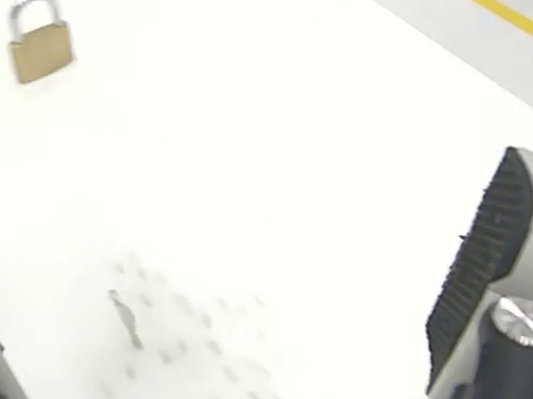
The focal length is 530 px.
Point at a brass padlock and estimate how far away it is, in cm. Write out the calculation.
Pixel: (44, 49)
Edge pixels: (11, 40), (68, 29)
Apparent size = sqrt((68 - 11)**2 + (40 - 29)**2) = 58 px
Physical size ~ 4.0 cm
Distance = focal length * physical size / apparent size = 530 * 4.0 / 58 = 36.6 cm
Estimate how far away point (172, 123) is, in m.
0.360
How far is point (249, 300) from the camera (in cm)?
27.5
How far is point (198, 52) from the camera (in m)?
0.419
